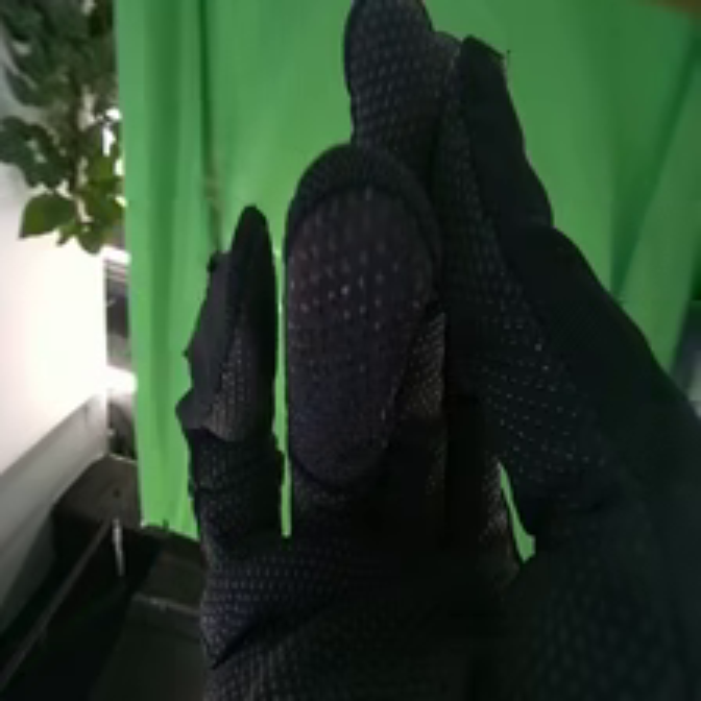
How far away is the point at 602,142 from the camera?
3.353 ft

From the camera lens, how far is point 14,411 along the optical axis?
8.165 feet

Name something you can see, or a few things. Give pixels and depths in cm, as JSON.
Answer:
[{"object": "green curtain", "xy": [164, 314], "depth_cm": 121.8}]

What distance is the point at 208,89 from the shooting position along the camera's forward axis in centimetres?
109.1

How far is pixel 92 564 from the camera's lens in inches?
99.81

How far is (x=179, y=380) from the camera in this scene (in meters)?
1.262

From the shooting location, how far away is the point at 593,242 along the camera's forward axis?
3.551 feet

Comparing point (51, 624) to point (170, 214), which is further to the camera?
point (51, 624)

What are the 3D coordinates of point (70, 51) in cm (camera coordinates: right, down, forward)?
(-178.9, -105.4, 221.4)

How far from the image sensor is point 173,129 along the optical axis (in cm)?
112.1

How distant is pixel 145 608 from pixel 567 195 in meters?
2.726

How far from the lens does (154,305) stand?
120.5 cm

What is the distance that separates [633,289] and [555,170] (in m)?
0.331

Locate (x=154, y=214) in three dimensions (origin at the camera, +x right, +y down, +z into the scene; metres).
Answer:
(-0.651, -0.247, 1.150)

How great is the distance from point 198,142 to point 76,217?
6.662 ft

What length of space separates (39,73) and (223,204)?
79.69 inches

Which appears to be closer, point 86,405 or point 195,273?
point 195,273

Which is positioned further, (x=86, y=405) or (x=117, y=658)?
(x=86, y=405)
